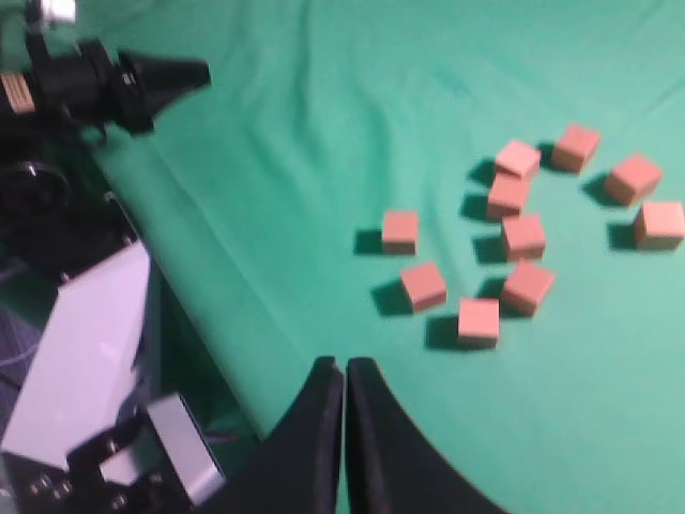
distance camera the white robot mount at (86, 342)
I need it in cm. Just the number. 50.3
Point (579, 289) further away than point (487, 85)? No
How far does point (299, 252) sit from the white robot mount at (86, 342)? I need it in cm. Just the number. 22.0
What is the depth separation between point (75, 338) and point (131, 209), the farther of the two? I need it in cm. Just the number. 7.7
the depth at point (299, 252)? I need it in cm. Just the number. 50.1
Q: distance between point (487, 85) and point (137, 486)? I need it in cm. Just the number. 49.2
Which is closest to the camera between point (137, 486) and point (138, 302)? point (137, 486)
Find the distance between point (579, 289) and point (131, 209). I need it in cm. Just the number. 45.8
